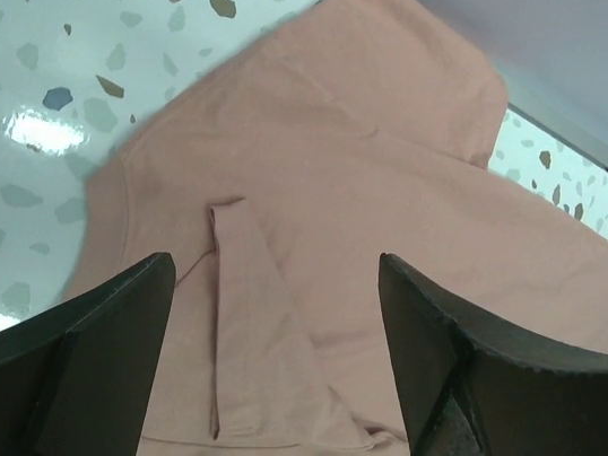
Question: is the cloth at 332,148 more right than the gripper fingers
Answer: Yes

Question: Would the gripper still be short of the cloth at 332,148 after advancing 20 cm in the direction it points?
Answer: No

